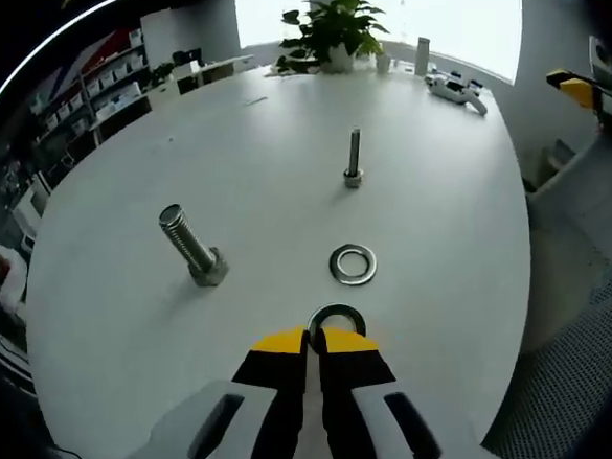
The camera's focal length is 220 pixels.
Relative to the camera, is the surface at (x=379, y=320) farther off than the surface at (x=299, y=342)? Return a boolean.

True

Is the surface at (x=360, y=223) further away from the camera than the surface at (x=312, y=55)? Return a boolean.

False

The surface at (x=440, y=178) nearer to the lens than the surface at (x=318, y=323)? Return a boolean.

False

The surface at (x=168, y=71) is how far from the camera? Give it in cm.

Approximately 193.1cm.

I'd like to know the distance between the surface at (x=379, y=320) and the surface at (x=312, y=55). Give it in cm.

Approximately 81.5cm.

